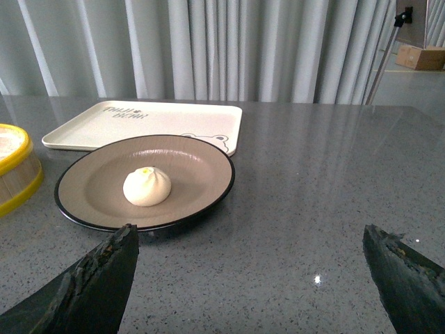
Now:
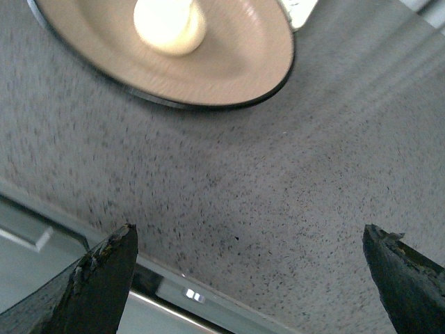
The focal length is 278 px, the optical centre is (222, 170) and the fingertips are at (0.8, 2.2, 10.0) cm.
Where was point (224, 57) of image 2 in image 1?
[190, 189]
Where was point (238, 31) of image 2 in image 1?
[193, 172]
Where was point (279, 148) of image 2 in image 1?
[258, 225]
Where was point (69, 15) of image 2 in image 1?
[81, 208]
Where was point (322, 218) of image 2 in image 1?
[316, 255]
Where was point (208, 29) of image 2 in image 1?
[173, 180]
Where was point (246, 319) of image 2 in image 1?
out of view
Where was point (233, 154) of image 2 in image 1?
[225, 245]
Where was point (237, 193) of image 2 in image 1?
[240, 268]
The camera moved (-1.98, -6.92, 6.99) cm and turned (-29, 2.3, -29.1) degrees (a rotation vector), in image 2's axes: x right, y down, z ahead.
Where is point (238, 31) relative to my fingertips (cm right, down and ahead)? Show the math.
In image 1: (193, 172)
Lens distortion: small
Corrected for the turn = (193, 172) rotated by (29, -2.3, 29.1) degrees = (219, 4)
Shift in y = 4 - 31 = -27 px
Pixels from centre = 4 - 170 = -166 px
Depth = (focal length * move down - pixels from centre * move ahead) / shift = (278 * (-6.92) - (-166) * 6.99) / (-27) = (-1923.76 - (-1160.34)) / (-27) = -763.42 / (-27) = 28.3 cm
Right of the camera: about 1.6 cm
Down from the camera: about -14.3 cm
From the fingertips = (right, down, depth) - fingertips = (1.6, -14.3, 28.3) - (0.8, 2.2, 10.0) = (0.8, -16.5, 18.3) cm
Is that point where the fingertips would close? no
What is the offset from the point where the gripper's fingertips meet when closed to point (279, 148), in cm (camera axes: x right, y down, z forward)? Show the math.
In image 1: (258, 225)
Lens distortion: small
Corrected for the turn = (258, 225) rotated by (29, -2.3, 29.1) degrees = (252, 95)
Shift in y = 95 - 148 = -53 px
Pixels from centre = 95 - 170 = -75 px
Depth = (focal length * move down - pixels from centre * move ahead) / shift = (278 * (-6.92) - (-75) * 6.99) / (-53) = (-1923.76 - (-524.25)) / (-53) = -1399.51 / (-53) = 26.4 cm
Right of the camera = (x - centre x) * depth / focal length = (279 - 222) * 26.4 / 278 = 5.4 cm
Down from the camera = (y - centre y) * depth / focal length = (148 - 170) * 26.4 / 278 = -2.1 cm
From the fingertips = (right, down, depth) - fingertips = (5.4, -2.1, 26.4) - (0.8, 2.2, 10.0) = (4.6, -4.3, 16.4) cm
Is that point where the fingertips would close? no
